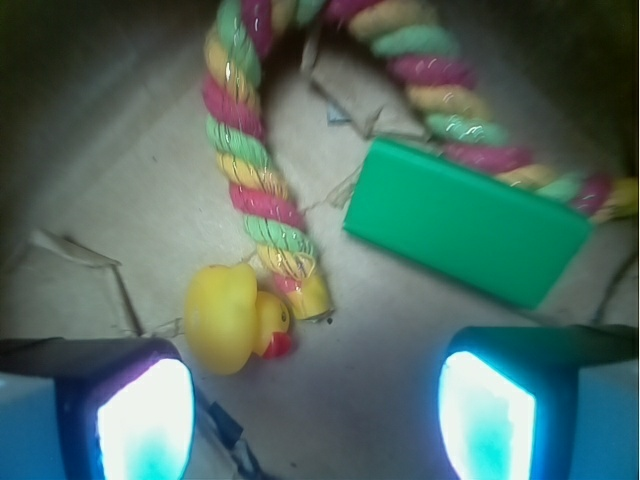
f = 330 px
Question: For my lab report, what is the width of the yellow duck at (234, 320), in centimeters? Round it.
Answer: Somewhere near 3cm.

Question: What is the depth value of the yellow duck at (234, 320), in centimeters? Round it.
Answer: Depth: 9cm.

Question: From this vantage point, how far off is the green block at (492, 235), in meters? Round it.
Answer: That's 0.09m.

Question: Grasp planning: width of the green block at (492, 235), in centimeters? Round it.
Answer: I'd say 3cm.

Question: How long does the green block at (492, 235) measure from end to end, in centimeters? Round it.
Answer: 6cm or so.

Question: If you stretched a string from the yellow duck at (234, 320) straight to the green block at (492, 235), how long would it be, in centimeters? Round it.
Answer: It comes to 7cm.

